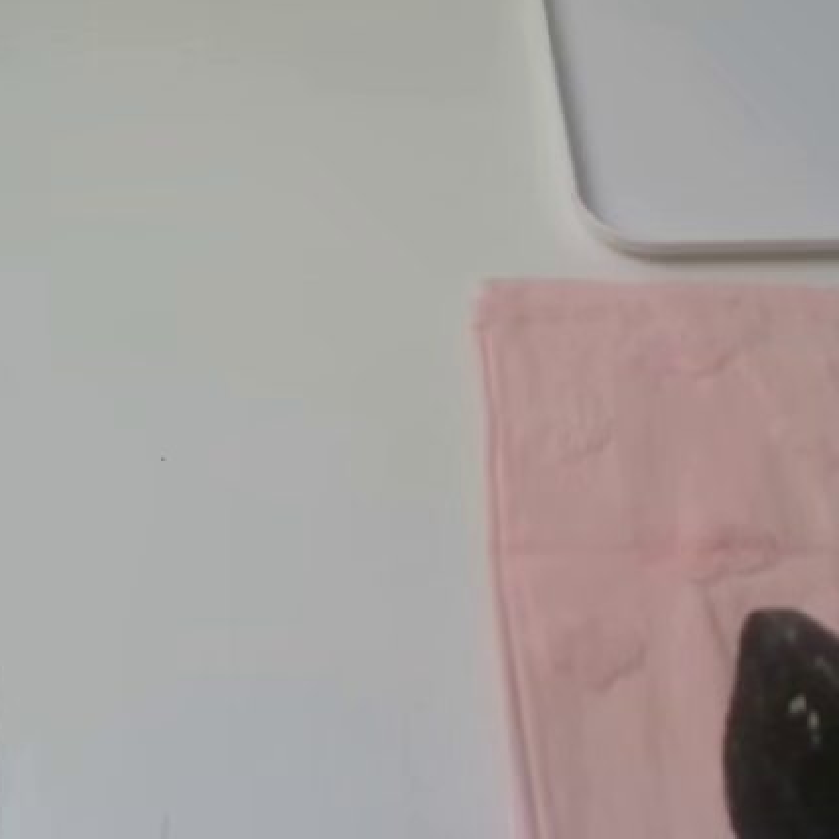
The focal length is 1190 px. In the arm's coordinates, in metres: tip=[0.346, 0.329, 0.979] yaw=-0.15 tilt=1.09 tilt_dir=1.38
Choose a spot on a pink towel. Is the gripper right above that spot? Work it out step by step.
Pink towel: pixel (700, 526)
Going straight down, the gripper lands: below the image
Gap right in the image ≈ 0.148 m
Gap up in the image ≈ 0.166 m
Image right, in the arm's axes = (cos(yaw), sin(yaw)) = (cos(-0.15), sin(-0.15)) = (0.989, -0.149)
Image up, in the arm's axes = (-sin(yaw), cos(yaw)) = (0.149, 0.989)
Move = gap right × image right + gap up × image up = 0.148 × (0.989, -0.149) + 0.166 × (0.149, 0.989) = (0.171, 0.142) m
Goal = tip + move = (0.346, 0.329) + (0.171, 0.142) = (0.517, 0.471) m
Distance to move = √(0.171² + 0.142²) = 0.222 m
Lined up (within 0.02 m)? 0.222 ≥ 0.02, so no
